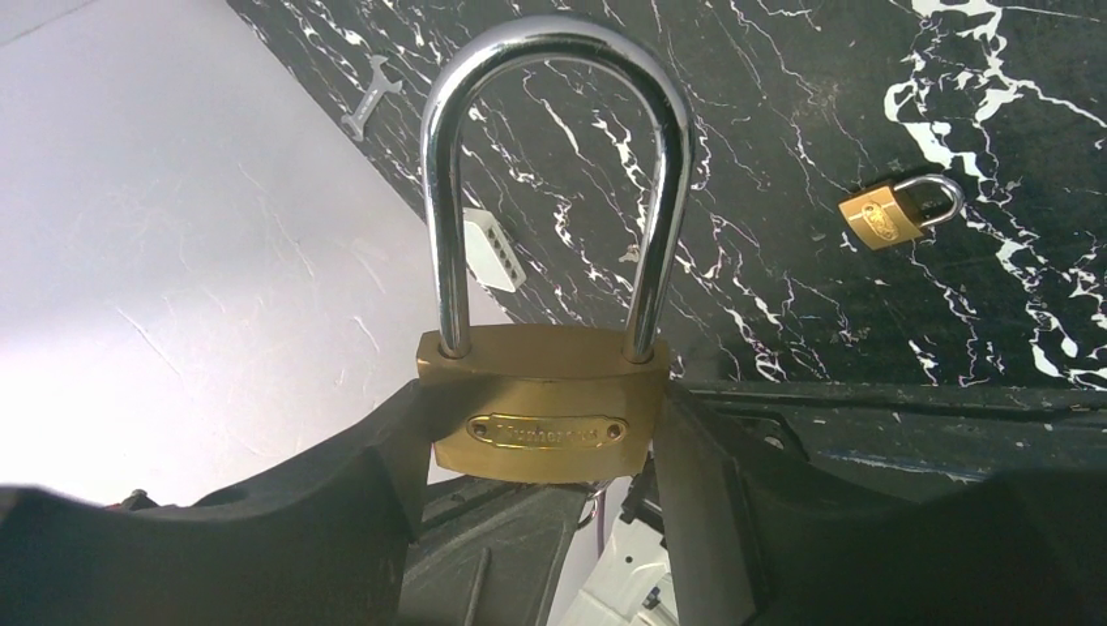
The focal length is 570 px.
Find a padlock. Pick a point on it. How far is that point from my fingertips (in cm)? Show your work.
Where the fingertips would meet: at (547, 391), depth ≈ 14.9 cm
Padlock: at (547, 391), depth ≈ 12.5 cm
Forward = object depth - fingertip depth = 12.5 - 14.9 = -2.4 cm
Right of the fingertips ≈ 0.0 cm
Down from the fingertips ≈ -0.3 cm
Straight-line distance = √(forward² + right² + down²) = √((-2.4)² + 0.0² + (-0.3)²) = 2.4 cm
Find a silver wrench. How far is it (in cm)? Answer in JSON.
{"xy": [355, 118], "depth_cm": 63.6}
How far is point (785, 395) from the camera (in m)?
0.52
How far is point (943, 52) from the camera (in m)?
0.25
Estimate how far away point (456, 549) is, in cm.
16.9
